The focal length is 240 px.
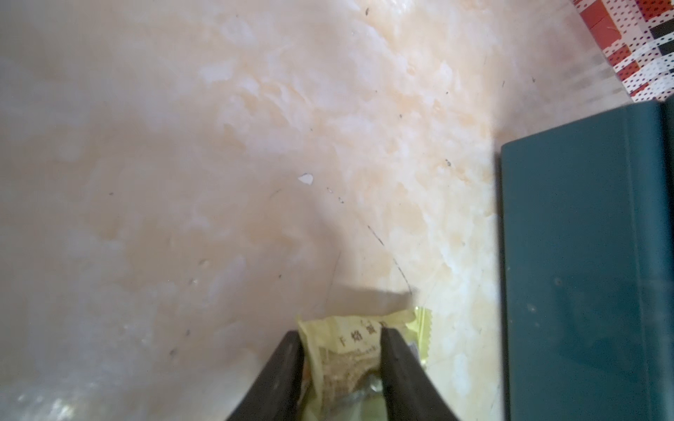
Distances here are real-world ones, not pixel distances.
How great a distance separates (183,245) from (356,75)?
4.59 inches

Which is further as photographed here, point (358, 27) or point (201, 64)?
point (358, 27)

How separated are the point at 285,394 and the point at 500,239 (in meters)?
0.17

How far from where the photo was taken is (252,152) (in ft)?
0.35

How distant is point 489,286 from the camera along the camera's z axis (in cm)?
16.8

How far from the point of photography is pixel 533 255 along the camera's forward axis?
151mm

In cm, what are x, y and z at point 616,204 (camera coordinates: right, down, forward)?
(13.8, -0.2, 11.8)

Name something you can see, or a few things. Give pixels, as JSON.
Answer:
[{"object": "yellow cookie packet", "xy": [350, 346]}]

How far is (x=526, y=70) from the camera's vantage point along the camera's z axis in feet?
0.69

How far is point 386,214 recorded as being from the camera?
13.5 cm

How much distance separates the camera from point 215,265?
97mm

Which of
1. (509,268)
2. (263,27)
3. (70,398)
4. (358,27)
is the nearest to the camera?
(70,398)

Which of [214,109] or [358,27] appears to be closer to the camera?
[214,109]

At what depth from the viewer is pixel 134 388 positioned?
0.276 ft

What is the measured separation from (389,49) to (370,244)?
0.11m

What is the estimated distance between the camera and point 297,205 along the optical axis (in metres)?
0.11

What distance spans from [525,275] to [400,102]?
0.13m

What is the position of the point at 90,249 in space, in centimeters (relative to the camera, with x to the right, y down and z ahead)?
(-8.7, 1.3, 8.2)
